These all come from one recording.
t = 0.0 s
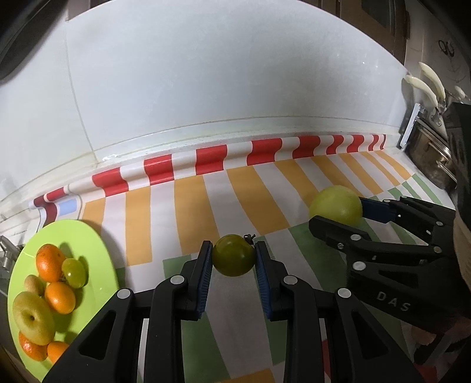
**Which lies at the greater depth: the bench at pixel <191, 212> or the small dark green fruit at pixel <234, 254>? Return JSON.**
{"value": "bench"}

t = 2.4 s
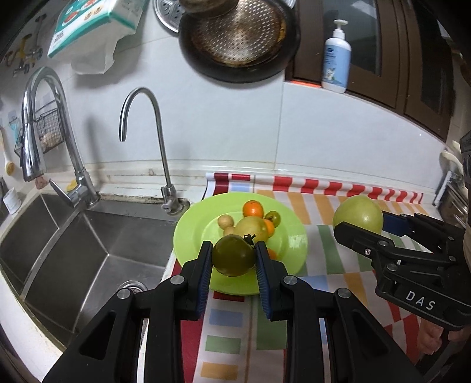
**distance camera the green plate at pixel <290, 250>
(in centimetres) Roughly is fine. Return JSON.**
{"value_cm": 27}

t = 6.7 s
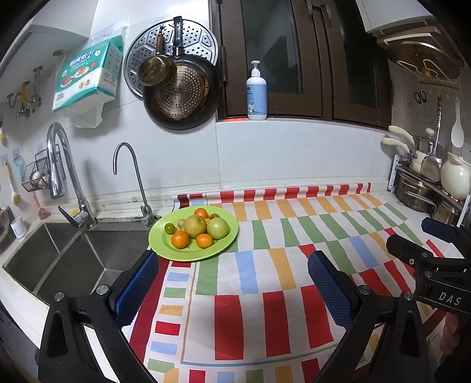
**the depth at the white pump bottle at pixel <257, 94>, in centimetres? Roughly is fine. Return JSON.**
{"value_cm": 45}

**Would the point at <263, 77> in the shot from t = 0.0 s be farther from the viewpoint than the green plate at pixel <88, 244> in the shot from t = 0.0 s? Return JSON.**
{"value": true}

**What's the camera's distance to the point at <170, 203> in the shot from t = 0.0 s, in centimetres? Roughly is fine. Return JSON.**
{"value_cm": 20}

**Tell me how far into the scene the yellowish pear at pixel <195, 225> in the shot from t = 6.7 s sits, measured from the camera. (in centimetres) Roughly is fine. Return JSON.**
{"value_cm": 38}

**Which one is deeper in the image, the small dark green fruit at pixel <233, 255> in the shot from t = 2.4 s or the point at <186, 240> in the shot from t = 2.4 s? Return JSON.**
{"value": "point at <186, 240> in the shot from t = 2.4 s"}

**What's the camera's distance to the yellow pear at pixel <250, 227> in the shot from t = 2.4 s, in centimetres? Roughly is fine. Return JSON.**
{"value_cm": 24}

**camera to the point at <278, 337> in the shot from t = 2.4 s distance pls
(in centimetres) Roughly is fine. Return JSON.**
{"value_cm": 17}

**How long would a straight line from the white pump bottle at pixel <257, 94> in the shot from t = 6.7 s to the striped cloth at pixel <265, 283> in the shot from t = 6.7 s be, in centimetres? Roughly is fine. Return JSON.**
{"value_cm": 48}

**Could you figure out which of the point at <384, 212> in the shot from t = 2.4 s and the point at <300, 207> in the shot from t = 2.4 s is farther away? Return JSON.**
{"value": "point at <300, 207> in the shot from t = 2.4 s"}

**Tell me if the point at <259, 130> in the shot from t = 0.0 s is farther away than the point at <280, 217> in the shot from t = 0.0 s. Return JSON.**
{"value": true}

